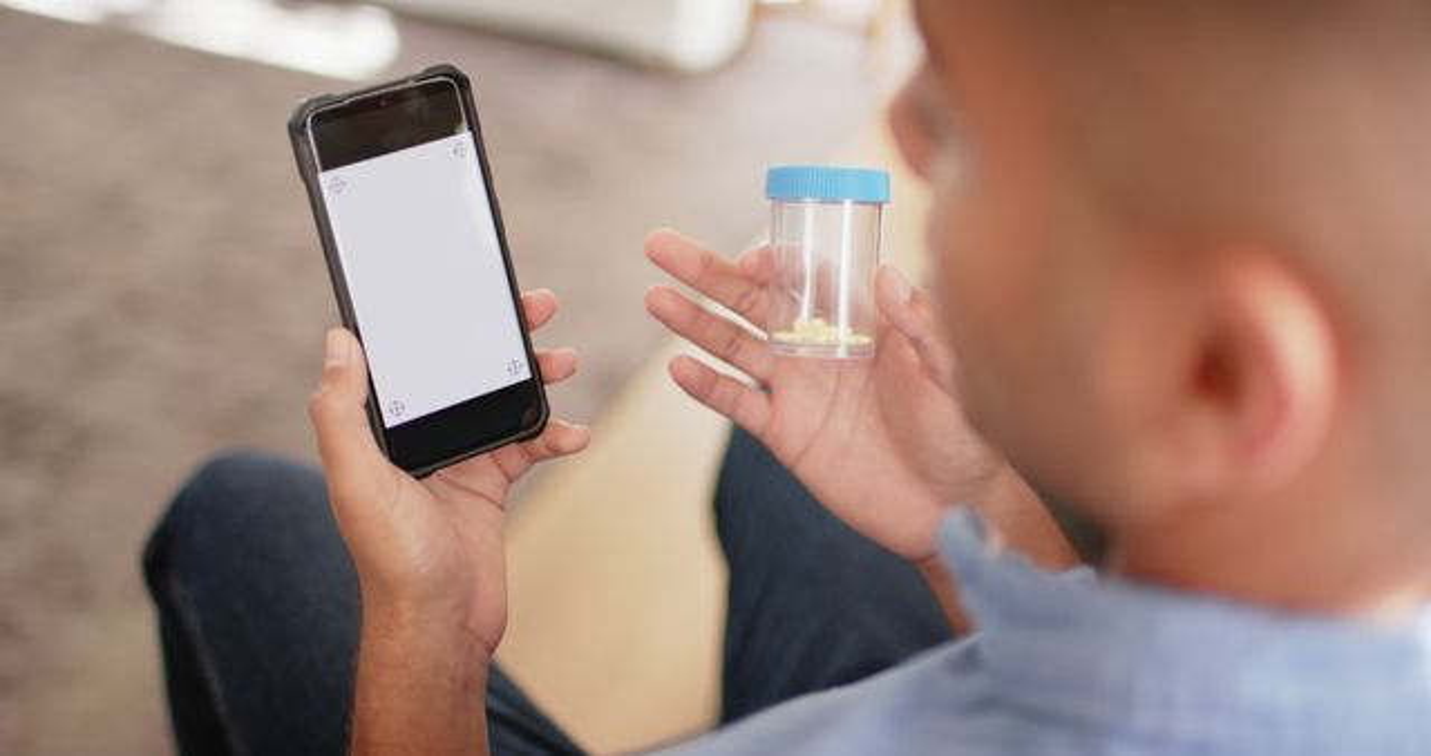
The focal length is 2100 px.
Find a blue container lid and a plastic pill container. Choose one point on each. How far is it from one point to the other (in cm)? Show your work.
Blue container lid: pixel (828, 184), depth ≈ 83.6 cm
Plastic pill container: pixel (823, 260), depth ≈ 98.2 cm
Offset in the image plane ≈ 2.3 cm
Depth offset = 98.2 - 83.6 = 14.6 cm
Distance = sqrt(offset in the image plane^2 + depth offset^2) = sqrt(2.3^2 + 14.6^2) = 14.8 cm
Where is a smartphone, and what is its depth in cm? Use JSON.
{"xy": [423, 267], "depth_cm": 83.6}
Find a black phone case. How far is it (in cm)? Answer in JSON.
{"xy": [334, 260], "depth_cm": 81.9}
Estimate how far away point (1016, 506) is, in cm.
84.2
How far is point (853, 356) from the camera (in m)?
0.859
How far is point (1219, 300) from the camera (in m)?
0.539
